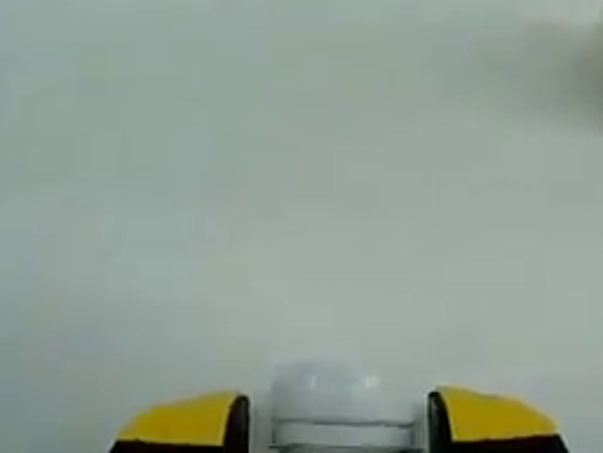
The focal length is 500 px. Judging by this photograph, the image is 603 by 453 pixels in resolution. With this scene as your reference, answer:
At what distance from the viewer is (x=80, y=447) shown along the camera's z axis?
0.125 metres

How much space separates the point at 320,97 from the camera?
0.179m

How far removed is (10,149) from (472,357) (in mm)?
181

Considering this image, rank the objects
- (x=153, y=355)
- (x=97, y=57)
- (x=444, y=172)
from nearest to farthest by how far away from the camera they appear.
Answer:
(x=153, y=355), (x=444, y=172), (x=97, y=57)

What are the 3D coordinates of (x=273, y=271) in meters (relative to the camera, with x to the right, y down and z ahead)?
(-0.009, 0.014, 0.150)

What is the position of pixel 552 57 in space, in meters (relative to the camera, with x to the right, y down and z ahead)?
(0.112, -0.074, 0.191)

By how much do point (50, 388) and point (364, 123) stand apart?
0.457ft

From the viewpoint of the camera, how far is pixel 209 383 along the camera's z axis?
5.31 inches

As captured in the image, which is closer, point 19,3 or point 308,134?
point 308,134

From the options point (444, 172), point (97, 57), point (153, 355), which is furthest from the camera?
point (97, 57)

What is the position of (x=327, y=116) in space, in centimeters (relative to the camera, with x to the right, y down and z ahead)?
(0.9, -4.0, 17.5)

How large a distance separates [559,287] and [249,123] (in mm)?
121

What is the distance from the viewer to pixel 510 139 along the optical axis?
0.171 meters

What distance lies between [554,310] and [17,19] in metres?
0.266

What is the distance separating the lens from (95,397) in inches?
5.20

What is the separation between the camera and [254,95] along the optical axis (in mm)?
179

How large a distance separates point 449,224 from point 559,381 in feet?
0.207

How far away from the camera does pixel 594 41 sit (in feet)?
0.648

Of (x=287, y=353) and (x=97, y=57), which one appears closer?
(x=287, y=353)

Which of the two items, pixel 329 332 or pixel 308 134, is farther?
pixel 308 134

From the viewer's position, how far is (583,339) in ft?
0.452

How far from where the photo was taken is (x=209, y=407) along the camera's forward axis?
102mm

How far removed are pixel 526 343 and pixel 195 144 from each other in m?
0.128
